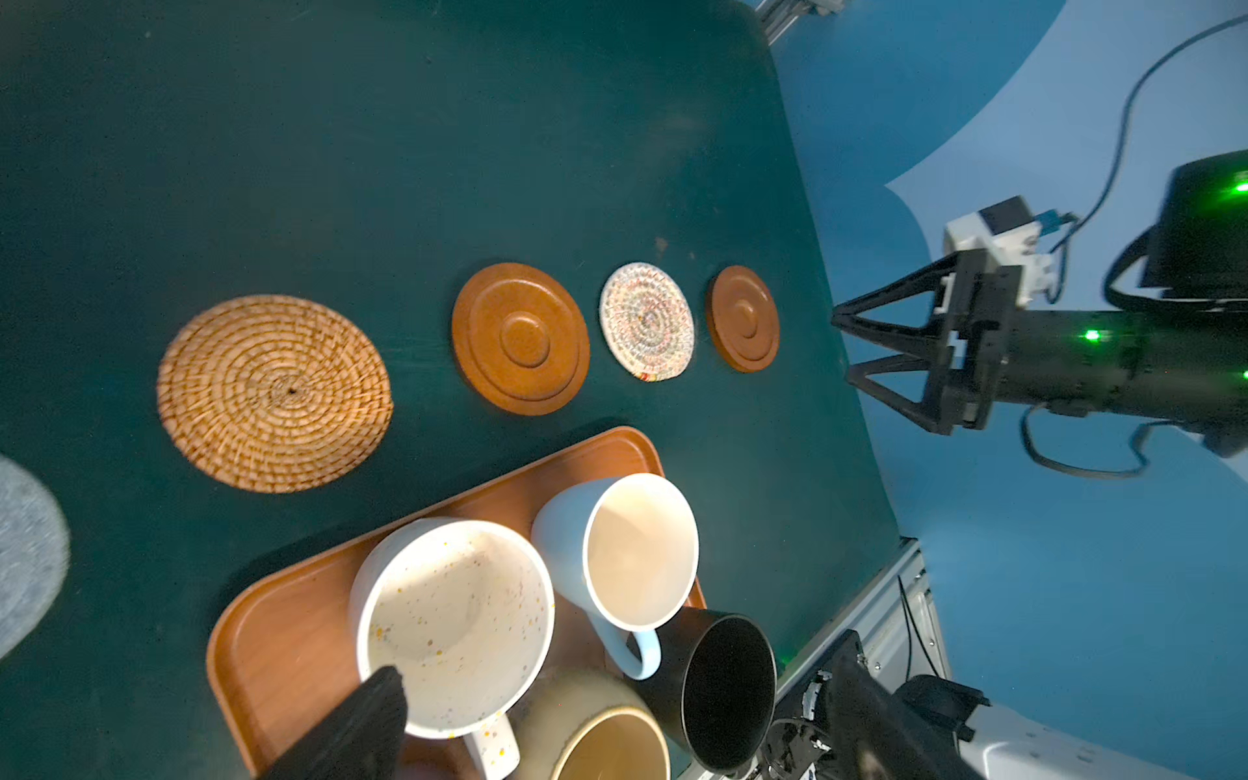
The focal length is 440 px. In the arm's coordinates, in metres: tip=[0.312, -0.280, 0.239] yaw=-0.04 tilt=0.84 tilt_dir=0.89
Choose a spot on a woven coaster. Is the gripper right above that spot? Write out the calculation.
Woven coaster: at (275, 402)
Where the gripper would land: (415, 572)
Gap right in the picture ≈ -0.080 m
Gap up in the picture ≈ 0.091 m
Picture right, in the arm's axes = (cos(yaw), sin(yaw)) = (cos(-0.04), sin(-0.04)) = (0.999, -0.040)
Picture up, in the arm's axes = (-sin(yaw), cos(yaw)) = (0.040, 0.999)
Move = gap right · picture right + gap up · picture up = -0.080 · (0.999, -0.040) + 0.091 · (0.040, 0.999) = (-0.076, 0.094) m
Target = tip + move = (0.312, -0.280) + (-0.076, 0.094) = (0.236, -0.186) m
Length of the move = √((-0.076)² + 0.094²) = 0.121 m
Lined up (within 0.02 m)? 0.121 ≥ 0.02, so no
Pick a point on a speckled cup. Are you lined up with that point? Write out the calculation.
Speckled cup: at (452, 597)
Where the gripper would land: (415, 572)
Gap right in the picture ≈ 0.024 m
Gap up in the picture ≈ -0.017 m
Picture right, in the arm's axes = (cos(yaw), sin(yaw)) = (cos(-0.04), sin(-0.04)) = (0.999, -0.040)
Picture up, in the arm's axes = (-sin(yaw), cos(yaw)) = (0.040, 0.999)
Move = gap right · picture right + gap up · picture up = 0.024 · (0.999, -0.040) + (-0.017) · (0.040, 0.999) = (0.023, -0.018) m
Target = tip + move = (0.312, -0.280) + (0.023, -0.018) = (0.335, -0.298) m
Length of the move = √(0.023² + (-0.018)²) = 0.029 m
Lined up (within 0.02 m)? 0.029 ≥ 0.02, so no
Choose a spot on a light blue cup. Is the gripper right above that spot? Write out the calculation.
Light blue cup: at (613, 537)
Where the gripper would land: (415, 572)
Gap right in the picture ≈ 0.122 m
Gap up in the picture ≈ 0.016 m
Picture right, in the arm's axes = (cos(yaw), sin(yaw)) = (cos(-0.04), sin(-0.04)) = (0.999, -0.040)
Picture up, in the arm's axes = (-sin(yaw), cos(yaw)) = (0.040, 0.999)
Move = gap right · picture right + gap up · picture up = 0.122 · (0.999, -0.040) + 0.016 · (0.040, 0.999) = (0.123, 0.011) m
Target = tip + move = (0.312, -0.280) + (0.123, 0.011) = (0.435, -0.269) m
Length of the move = √(0.123² + 0.011²) = 0.123 m
Lined up (within 0.02 m)? 0.123 ≥ 0.02, so no
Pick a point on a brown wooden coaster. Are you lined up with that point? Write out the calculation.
Brown wooden coaster: at (517, 323)
Where the gripper would land: (415, 572)
Gap right in the picture ≈ 0.058 m
Gap up in the picture ≈ 0.163 m
Picture right, in the arm's axes = (cos(yaw), sin(yaw)) = (cos(-0.04), sin(-0.04)) = (0.999, -0.040)
Picture up, in the arm's axes = (-sin(yaw), cos(yaw)) = (0.040, 0.999)
Move = gap right · picture right + gap up · picture up = 0.058 · (0.999, -0.040) + 0.163 · (0.040, 0.999) = (0.064, 0.161) m
Target = tip + move = (0.312, -0.280) + (0.064, 0.161) = (0.376, -0.119) m
Length of the move = √(0.064² + 0.161²) = 0.173 m
Lined up (within 0.02 m)? 0.173 ≥ 0.02, so no
